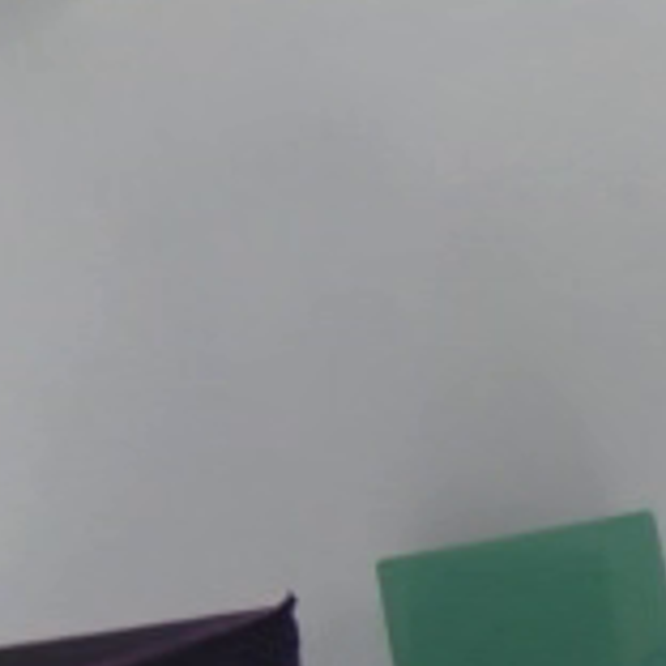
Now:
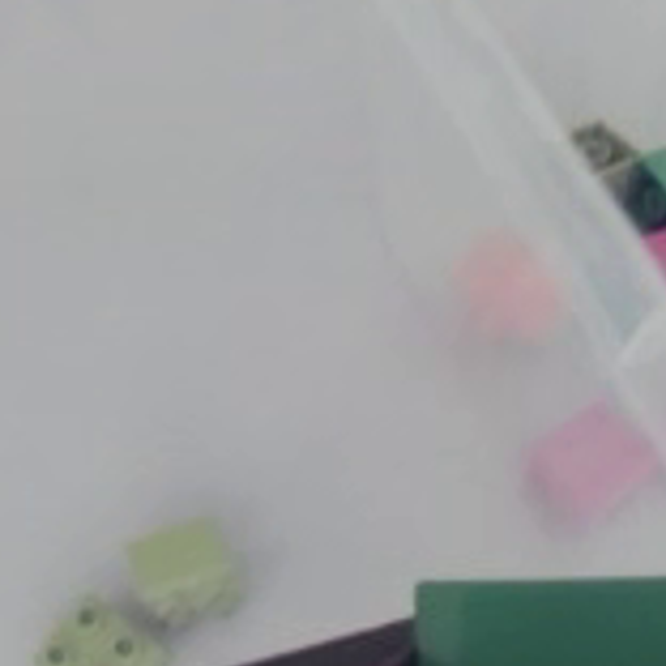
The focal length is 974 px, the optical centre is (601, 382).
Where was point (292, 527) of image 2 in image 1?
out of view
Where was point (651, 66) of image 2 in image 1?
out of view
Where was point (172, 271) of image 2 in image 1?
out of view
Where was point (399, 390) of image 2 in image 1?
out of view
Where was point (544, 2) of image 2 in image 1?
out of view
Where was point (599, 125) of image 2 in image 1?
out of view
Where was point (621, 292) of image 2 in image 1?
out of view
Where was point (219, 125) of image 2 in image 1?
out of view
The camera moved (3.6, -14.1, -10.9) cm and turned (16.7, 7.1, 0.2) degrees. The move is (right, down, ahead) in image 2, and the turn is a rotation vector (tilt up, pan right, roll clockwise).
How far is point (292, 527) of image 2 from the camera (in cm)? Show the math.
In image 1: out of view, so can't triangulate
Estimated depth ≈ 31.8 cm
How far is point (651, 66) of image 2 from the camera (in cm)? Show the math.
In image 1: out of view, so can't triangulate
Estimated depth ≈ 40.9 cm
